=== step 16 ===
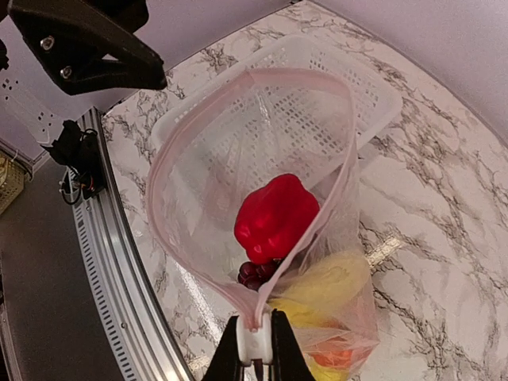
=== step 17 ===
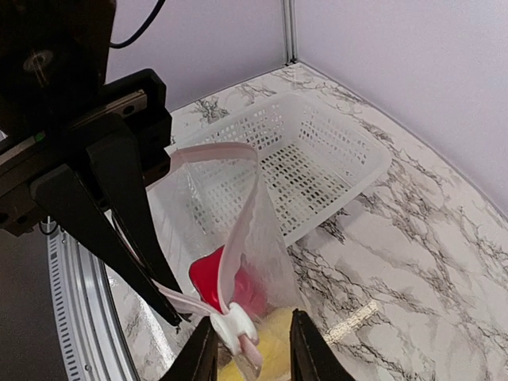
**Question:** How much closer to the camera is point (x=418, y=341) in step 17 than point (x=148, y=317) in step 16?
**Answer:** 11.6cm

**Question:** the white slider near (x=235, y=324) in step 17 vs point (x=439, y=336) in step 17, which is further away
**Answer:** point (x=439, y=336) in step 17

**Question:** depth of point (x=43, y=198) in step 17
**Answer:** 7.9cm

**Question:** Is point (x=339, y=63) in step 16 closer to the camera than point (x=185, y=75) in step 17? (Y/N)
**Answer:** Y

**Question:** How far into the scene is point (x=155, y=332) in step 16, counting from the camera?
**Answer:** 40.0cm

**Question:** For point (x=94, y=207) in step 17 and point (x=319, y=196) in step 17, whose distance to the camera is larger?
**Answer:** point (x=319, y=196) in step 17

